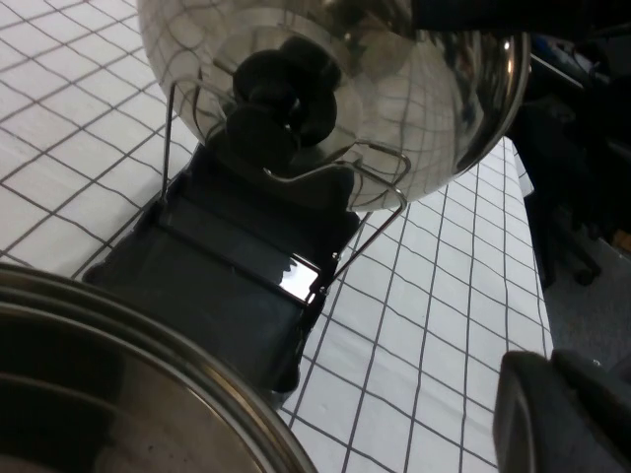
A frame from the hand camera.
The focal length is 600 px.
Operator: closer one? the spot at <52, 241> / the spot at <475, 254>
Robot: The spot at <52, 241>
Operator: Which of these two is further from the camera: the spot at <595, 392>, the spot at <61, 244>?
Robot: The spot at <61, 244>
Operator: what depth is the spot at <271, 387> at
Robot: Roughly 37.0 cm
